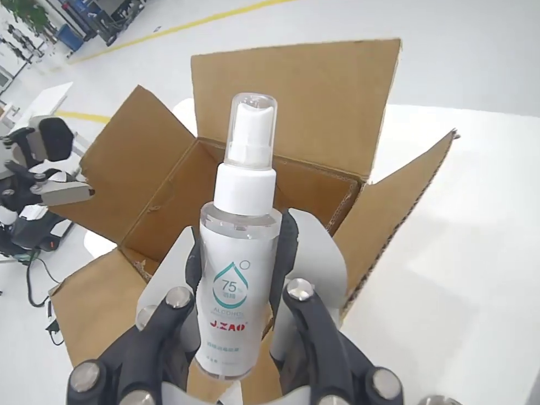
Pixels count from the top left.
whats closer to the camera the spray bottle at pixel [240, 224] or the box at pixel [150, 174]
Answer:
The spray bottle
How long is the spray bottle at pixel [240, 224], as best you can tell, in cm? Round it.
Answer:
~14 cm
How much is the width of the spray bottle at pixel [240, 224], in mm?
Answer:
~34 mm
